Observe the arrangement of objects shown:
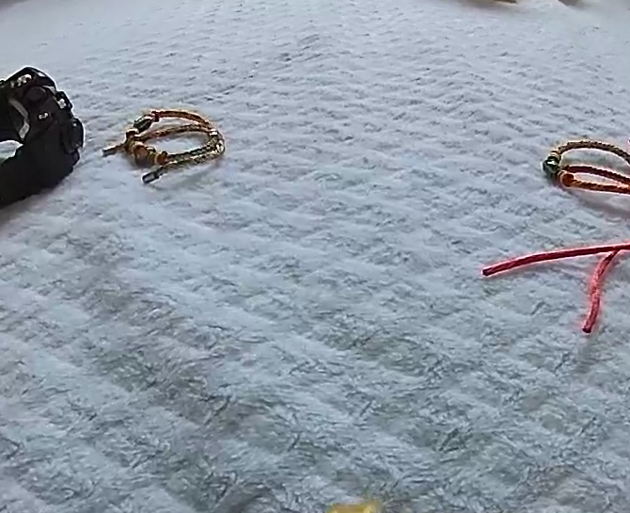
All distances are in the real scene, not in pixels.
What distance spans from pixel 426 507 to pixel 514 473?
0.079 ft

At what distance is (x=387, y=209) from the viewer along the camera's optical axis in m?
0.21

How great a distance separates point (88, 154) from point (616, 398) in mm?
242

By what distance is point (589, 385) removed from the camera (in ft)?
0.47

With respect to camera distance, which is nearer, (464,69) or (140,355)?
(140,355)

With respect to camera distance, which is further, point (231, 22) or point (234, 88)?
point (231, 22)

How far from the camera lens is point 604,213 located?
21.7 cm

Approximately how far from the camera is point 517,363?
5.87 inches

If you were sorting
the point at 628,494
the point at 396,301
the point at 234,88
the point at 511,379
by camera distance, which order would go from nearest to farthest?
1. the point at 628,494
2. the point at 511,379
3. the point at 396,301
4. the point at 234,88

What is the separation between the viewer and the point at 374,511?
0.11 m

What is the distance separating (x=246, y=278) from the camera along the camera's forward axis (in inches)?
7.01

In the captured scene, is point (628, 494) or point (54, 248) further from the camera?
point (54, 248)

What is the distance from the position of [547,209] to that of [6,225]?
21.6 cm

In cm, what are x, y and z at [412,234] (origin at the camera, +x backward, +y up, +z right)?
(-19.6, 0.8, 3.3)

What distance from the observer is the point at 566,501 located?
115mm

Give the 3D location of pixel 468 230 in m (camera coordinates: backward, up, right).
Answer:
(-0.201, 0.011, 0.054)

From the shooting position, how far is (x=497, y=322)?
0.16m

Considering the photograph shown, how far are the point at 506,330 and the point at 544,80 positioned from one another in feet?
0.81

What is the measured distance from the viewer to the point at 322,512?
0.375 ft

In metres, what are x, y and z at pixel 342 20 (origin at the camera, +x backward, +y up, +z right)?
(-0.427, 0.187, 0.021)

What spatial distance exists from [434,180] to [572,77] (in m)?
0.20

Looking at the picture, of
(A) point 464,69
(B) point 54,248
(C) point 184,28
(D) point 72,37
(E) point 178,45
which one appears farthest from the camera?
(D) point 72,37

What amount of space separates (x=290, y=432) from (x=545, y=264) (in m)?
0.11
